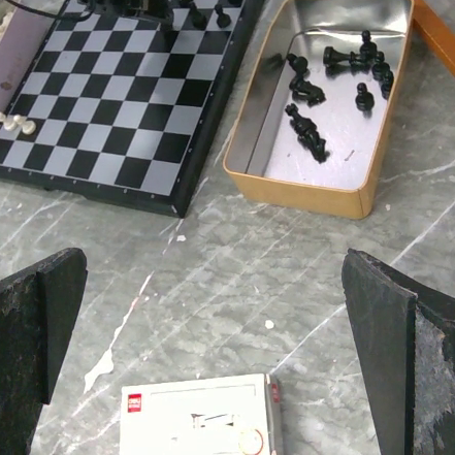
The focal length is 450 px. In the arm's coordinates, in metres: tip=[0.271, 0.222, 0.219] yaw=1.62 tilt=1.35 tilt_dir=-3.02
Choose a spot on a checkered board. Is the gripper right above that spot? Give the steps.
Checkered board: at (123, 93)
Where the gripper would land: (313, 354)
Offset right in the image: about -0.178 m
Offset up in the image: about 0.275 m
Image right, in the arm's axes = (cos(yaw), sin(yaw)) = (cos(1.62), sin(1.62)) = (-0.049, 0.999)
Image up, in the arm's axes = (-sin(yaw), cos(yaw)) = (-0.999, -0.049)
Move = offset right * image right + offset up * image up = -0.178 * (-0.049, 0.999) + 0.275 * (-0.999, -0.049) = (-0.266, -0.191) m
Goal = tip + move = (0.271, 0.222) + (-0.266, -0.191) = (0.005, 0.031) m
Distance to move = sqrt((-0.266)^2 + (-0.191)^2) = 0.327 m
Lined up (within 0.02 m)? 0.327 >= 0.02, so no
